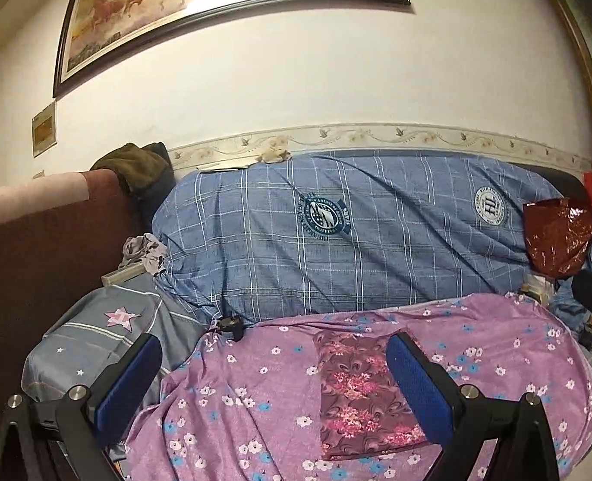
Q: Can you tell how far point column 284, row 123 is from the camera?
A: 93.3cm
Q: What is the distance between the camera and the olive garment?
A: 80.0cm
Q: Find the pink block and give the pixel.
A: Pink block not visible
